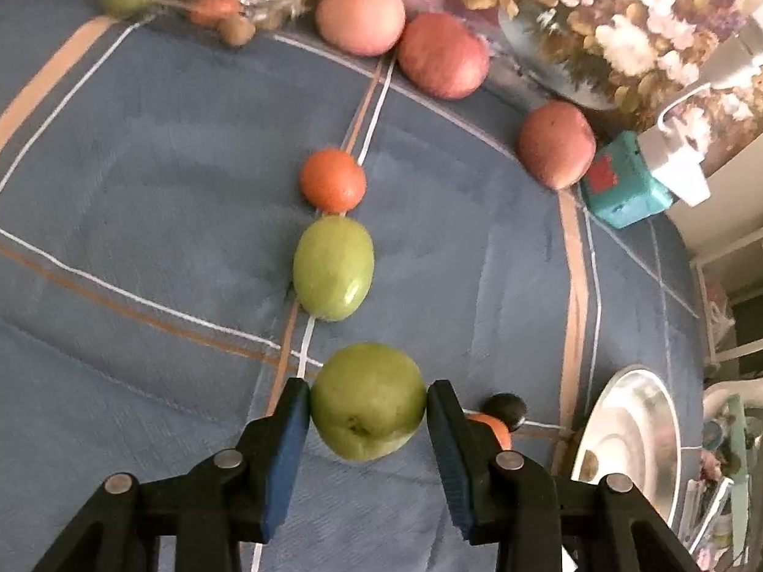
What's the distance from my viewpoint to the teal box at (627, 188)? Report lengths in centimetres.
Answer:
~30.9 centimetres
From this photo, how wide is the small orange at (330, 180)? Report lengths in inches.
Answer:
~1.5 inches
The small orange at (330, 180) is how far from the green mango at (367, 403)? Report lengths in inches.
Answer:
~4.9 inches
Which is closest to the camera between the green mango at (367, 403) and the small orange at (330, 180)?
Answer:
the green mango
